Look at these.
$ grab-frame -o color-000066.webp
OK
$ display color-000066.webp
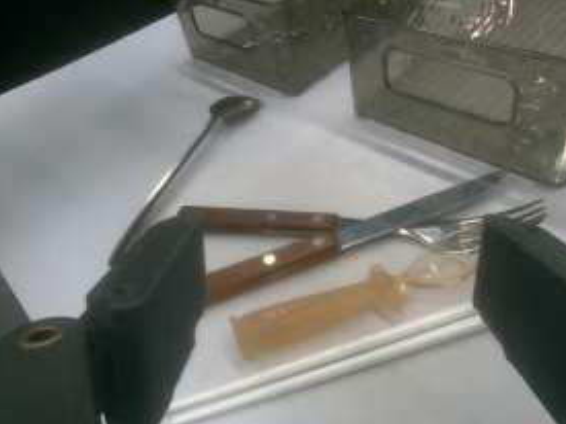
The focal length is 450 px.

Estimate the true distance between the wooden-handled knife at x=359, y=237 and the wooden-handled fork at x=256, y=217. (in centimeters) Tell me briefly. Straight line: 6.1 cm.
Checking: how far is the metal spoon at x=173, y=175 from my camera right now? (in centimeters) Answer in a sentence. The metal spoon at x=173, y=175 sits about 30.8 cm away.
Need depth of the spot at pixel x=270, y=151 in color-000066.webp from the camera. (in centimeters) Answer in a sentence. It's about 31.9 cm away.
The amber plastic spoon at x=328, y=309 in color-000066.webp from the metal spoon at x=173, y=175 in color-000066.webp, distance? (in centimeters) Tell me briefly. Around 15.7 cm, point to point.
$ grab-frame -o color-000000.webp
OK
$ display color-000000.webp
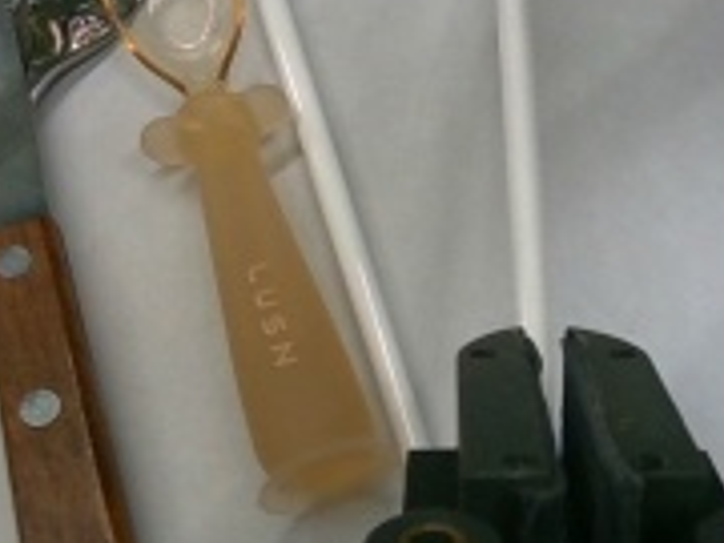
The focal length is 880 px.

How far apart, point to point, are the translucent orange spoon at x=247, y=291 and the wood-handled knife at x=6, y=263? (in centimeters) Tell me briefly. 4.2 cm
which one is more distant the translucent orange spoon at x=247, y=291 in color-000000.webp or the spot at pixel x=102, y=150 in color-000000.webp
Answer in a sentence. The spot at pixel x=102, y=150 in color-000000.webp is deeper.
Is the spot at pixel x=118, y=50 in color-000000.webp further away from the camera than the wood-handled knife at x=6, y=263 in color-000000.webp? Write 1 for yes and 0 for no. 1
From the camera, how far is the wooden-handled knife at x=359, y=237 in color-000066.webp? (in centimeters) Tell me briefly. 23.6 cm from the camera.
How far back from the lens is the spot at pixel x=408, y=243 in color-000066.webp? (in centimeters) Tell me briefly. Approximately 23.7 cm.
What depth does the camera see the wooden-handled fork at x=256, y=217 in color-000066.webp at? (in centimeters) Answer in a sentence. Its depth is about 26.0 cm.
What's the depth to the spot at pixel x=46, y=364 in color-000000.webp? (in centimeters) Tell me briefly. Somewhere near 14.2 cm.
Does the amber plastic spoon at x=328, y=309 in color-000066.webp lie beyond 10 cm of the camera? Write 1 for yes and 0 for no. 1
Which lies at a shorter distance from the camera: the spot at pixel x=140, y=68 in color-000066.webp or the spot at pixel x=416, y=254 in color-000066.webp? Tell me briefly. Should be the spot at pixel x=416, y=254 in color-000066.webp.
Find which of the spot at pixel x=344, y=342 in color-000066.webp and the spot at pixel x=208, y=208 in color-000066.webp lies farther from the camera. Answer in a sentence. It would be the spot at pixel x=208, y=208 in color-000066.webp.
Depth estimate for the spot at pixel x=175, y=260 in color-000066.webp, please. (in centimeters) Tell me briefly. Roughly 8.2 cm.
